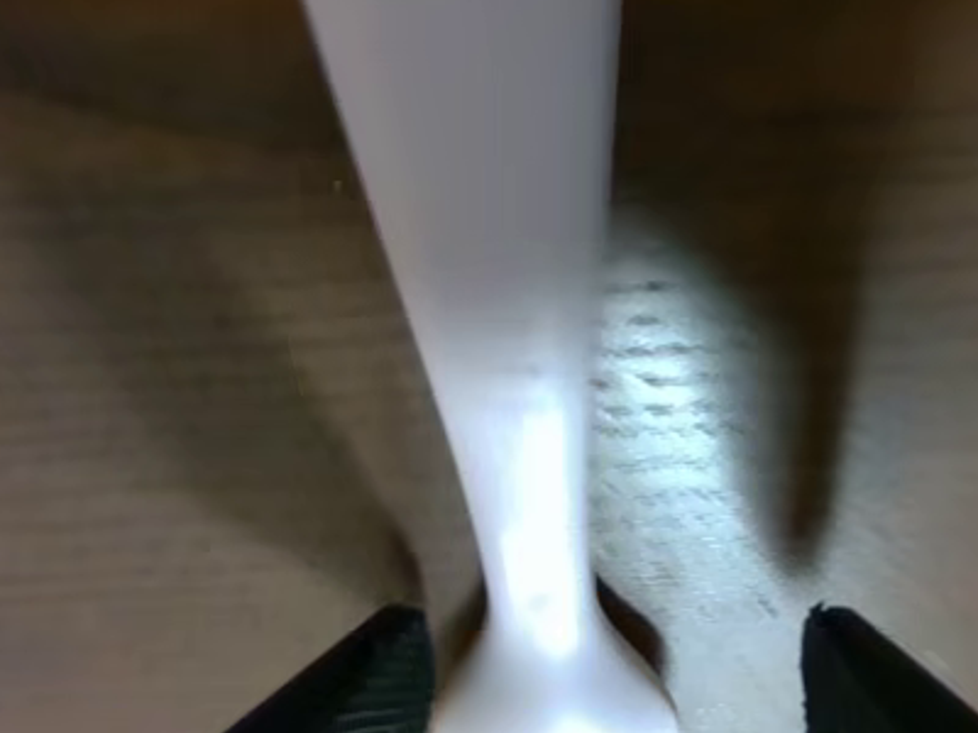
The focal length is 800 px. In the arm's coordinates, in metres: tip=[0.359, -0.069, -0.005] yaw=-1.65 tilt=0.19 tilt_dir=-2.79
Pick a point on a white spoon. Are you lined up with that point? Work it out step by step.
White spoon: at (463, 13)
Spot straight below the gripper: (598, 639)
Error right in the image ≈ -0.010 m
Error up in the image ≈ 0.070 m
Image right, in the arm's axes = (cos(yaw), sin(yaw)) = (cos(-1.65), sin(-1.65)) = (-0.079, -0.997)
Image up, in the arm's axes = (-sin(yaw), cos(yaw)) = (0.997, -0.079)
Move = error right × image right + error up × image up = -0.010 × (-0.079, -0.997) + 0.070 × (0.997, -0.079) = (0.071, 0.004) m
Goal = tip + move = (0.359, -0.069) + (0.071, 0.004) = (0.430, -0.065) m
Length of the move = √(0.071² + 0.004²) = 0.071 m
Lined up (within 0.02 m)? 0.071 ≥ 0.02, so no
